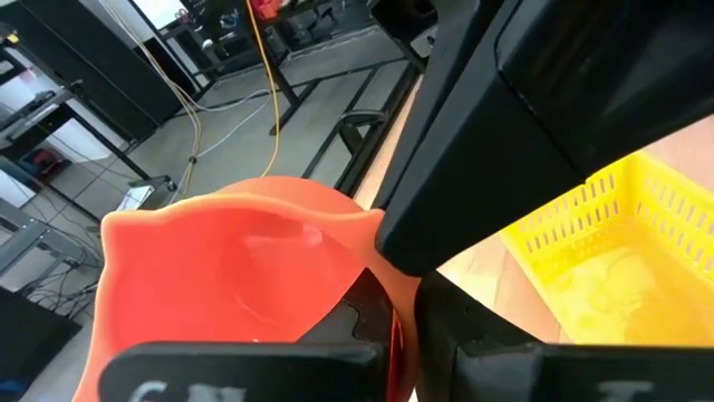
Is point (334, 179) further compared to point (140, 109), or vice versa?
point (140, 109)

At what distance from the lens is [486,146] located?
0.071 meters

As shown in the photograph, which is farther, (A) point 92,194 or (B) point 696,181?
(A) point 92,194

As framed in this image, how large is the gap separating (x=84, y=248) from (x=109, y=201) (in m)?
0.682

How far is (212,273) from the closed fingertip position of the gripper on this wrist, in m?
0.057

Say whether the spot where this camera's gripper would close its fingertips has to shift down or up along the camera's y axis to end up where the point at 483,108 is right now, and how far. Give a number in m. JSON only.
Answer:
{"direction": "up", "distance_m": 0.037}

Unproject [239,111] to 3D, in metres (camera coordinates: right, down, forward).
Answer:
(-1.256, -0.978, 3.754)

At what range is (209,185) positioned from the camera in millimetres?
2833

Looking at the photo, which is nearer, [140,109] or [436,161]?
[436,161]

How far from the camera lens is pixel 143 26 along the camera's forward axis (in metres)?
3.592

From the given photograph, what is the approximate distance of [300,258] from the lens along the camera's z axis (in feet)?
0.390

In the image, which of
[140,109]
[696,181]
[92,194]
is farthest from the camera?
[140,109]

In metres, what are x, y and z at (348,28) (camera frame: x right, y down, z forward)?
(-0.114, -1.788, 3.646)

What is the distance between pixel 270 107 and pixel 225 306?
3.547 m

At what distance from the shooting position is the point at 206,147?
344.8cm

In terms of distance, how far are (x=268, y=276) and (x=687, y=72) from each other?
117 mm

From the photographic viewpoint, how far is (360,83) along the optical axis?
9.441 feet

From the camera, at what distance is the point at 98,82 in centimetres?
352.2

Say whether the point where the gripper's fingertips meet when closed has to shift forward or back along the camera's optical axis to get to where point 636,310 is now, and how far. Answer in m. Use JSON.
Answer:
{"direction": "forward", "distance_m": 0.127}

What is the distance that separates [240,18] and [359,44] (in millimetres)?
1505

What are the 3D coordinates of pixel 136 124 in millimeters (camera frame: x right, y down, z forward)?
(-2361, -852, 3790)

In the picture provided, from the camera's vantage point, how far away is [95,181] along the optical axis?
144.24 inches

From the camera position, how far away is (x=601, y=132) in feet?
0.235

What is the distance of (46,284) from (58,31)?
7.584 ft

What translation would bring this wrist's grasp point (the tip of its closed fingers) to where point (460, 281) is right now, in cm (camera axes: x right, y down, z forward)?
(7.6, 4.7, 20.2)

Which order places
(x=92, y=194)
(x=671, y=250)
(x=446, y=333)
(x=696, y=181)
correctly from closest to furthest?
(x=446, y=333), (x=671, y=250), (x=696, y=181), (x=92, y=194)

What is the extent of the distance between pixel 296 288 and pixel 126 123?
4388 mm
